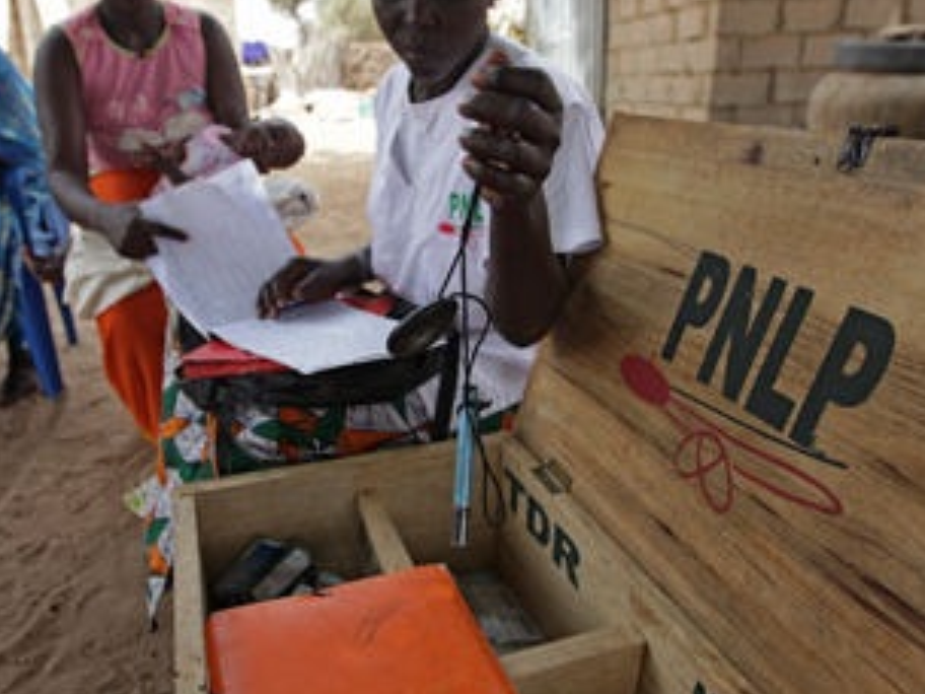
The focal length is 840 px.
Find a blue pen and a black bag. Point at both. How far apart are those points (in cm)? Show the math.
Blue pen: at (464, 464), depth: about 78.6 cm
Black bag: at (321, 388), depth: about 88.5 cm
Difference across the image: about 16.0 cm
Depth difference = 88.5 - 78.6 = 9.9 cm
Total distance = sqrt(difference across the image^2 + depth difference^2) = sqrt(16.0^2 + 9.9^2) = 18.8 cm
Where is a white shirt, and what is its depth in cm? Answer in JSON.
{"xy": [445, 196], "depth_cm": 99.8}
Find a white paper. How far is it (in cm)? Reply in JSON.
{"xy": [241, 272], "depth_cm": 114.1}
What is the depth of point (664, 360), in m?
0.731
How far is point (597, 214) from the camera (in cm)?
81.6
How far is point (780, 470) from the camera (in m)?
0.635
